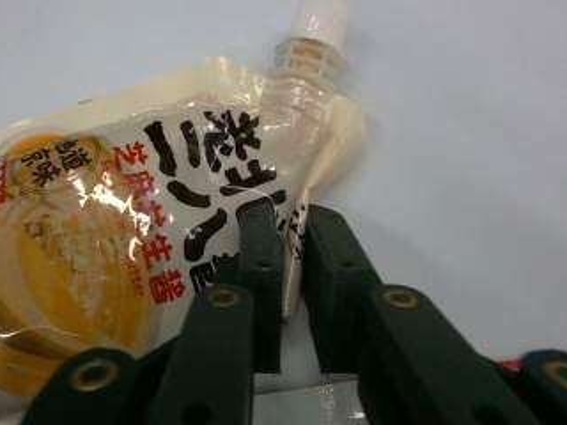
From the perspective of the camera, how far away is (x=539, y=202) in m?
0.119

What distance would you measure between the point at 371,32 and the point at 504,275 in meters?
0.091

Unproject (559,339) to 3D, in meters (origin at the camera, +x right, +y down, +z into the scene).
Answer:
(0.072, 0.033, 0.106)

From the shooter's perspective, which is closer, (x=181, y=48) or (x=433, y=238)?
(x=433, y=238)

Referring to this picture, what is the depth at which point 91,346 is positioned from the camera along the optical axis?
0.294ft

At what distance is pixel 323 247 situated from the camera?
3.14 inches

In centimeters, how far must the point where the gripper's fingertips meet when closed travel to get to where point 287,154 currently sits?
2.3

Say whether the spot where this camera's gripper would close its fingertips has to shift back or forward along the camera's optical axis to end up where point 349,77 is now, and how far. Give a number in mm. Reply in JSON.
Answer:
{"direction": "forward", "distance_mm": 20}

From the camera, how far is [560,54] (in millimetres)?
138

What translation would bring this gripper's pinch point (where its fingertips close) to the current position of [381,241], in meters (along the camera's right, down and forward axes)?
(0.028, 0.002, 0.001)

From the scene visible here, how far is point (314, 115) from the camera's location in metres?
0.117

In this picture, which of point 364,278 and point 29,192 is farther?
point 29,192

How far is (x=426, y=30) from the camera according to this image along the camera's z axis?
140 mm

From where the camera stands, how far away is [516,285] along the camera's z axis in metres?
0.111

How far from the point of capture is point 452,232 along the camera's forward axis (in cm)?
11.5

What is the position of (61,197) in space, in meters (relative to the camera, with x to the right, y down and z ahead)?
(-0.059, -0.004, 0.097)

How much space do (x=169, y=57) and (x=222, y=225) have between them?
0.071 meters

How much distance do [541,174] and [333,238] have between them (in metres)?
0.081

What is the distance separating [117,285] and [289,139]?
0.208 feet

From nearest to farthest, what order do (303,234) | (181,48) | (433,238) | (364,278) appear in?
(364,278) → (303,234) → (433,238) → (181,48)

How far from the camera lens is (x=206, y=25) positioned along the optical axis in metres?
0.140

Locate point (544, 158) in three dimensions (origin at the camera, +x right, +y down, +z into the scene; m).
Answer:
(0.080, -0.017, 0.124)

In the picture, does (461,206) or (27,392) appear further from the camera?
(461,206)

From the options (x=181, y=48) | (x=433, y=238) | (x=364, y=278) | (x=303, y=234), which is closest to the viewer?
(x=364, y=278)

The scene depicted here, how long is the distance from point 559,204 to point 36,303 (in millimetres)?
146

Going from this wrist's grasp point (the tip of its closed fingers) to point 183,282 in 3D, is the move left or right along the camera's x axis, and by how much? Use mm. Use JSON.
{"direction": "left", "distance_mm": 26}
